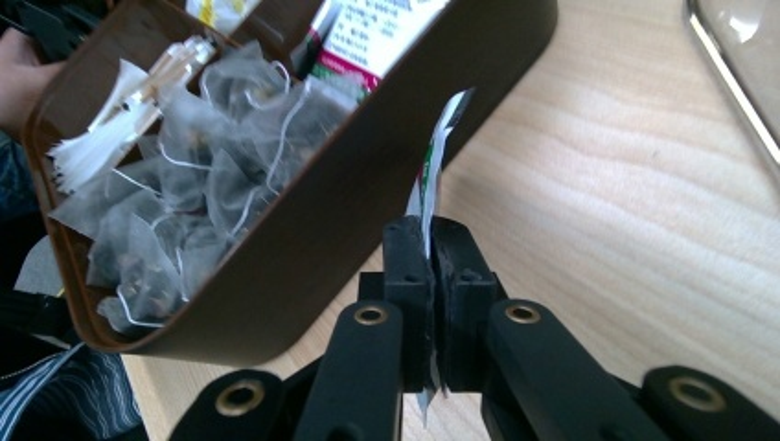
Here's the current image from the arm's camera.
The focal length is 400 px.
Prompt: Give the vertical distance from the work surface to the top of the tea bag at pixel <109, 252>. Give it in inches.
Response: approx. 2.2 in

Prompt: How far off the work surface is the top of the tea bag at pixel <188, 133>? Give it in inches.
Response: approx. 2.5 in

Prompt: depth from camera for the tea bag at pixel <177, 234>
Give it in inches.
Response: approx. 6.5 in

